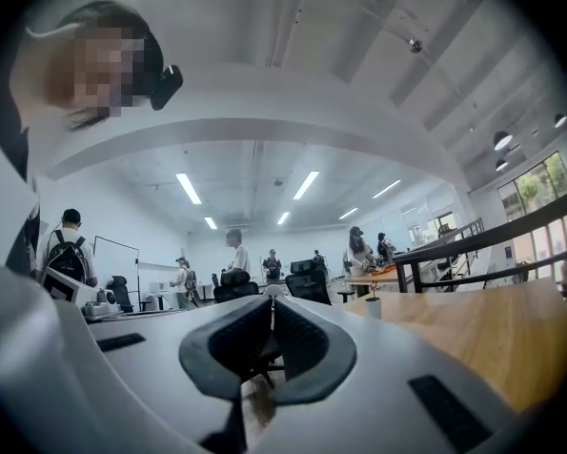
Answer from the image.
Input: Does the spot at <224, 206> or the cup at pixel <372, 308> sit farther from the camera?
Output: the spot at <224, 206>
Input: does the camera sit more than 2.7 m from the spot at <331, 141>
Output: no
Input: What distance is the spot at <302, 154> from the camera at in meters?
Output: 3.54 m
